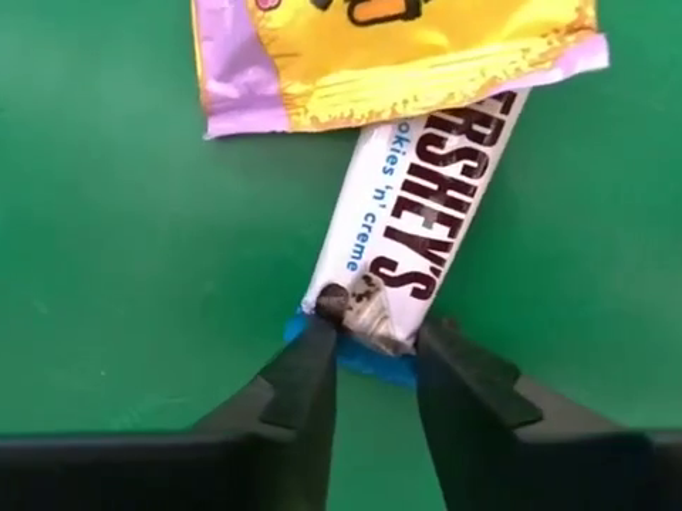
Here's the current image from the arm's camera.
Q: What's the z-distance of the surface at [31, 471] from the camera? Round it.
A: Approx. 3 centimeters
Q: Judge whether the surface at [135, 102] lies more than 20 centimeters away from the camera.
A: No
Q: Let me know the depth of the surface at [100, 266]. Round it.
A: Approx. 11 centimeters
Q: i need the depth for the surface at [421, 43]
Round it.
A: Approx. 8 centimeters
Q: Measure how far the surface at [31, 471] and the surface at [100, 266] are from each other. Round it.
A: Approx. 9 centimeters
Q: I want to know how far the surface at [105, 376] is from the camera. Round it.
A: Approx. 12 centimeters
